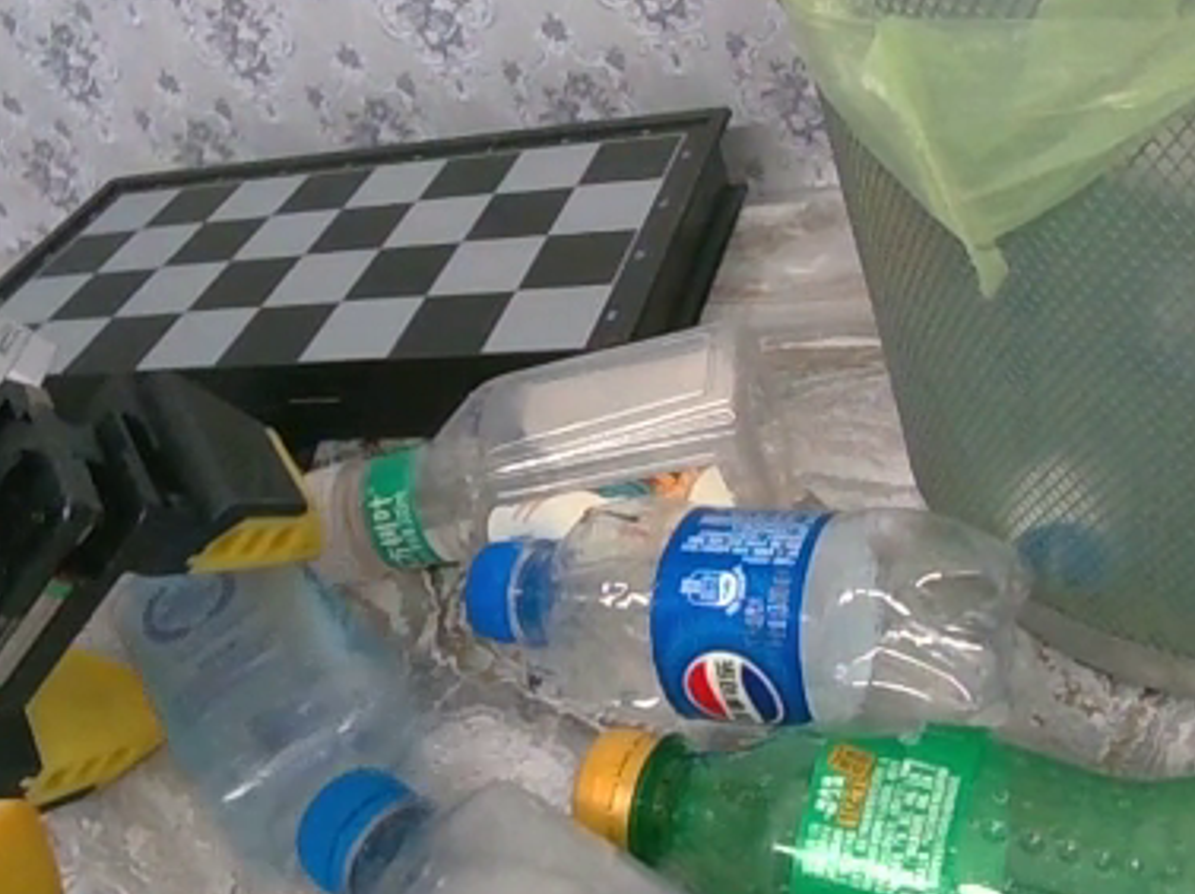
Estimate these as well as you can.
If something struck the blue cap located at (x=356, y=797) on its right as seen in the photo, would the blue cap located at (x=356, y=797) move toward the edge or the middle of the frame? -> the edge
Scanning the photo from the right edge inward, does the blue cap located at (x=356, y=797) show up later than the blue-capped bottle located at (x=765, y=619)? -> yes
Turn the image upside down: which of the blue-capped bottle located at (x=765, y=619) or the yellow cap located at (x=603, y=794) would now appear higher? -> the yellow cap
